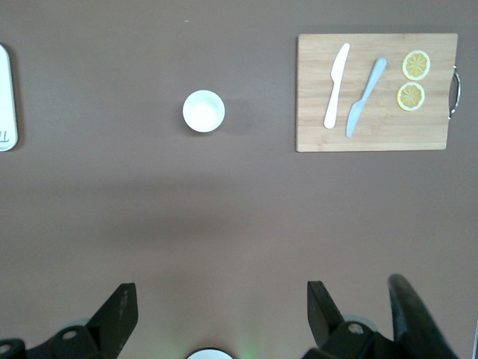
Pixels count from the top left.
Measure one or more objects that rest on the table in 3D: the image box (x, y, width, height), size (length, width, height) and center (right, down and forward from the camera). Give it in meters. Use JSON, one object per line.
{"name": "wooden cutting board", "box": [297, 34, 161, 118], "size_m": [0.329, 0.237, 0.016], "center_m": [0.286, -0.180, 0.604]}

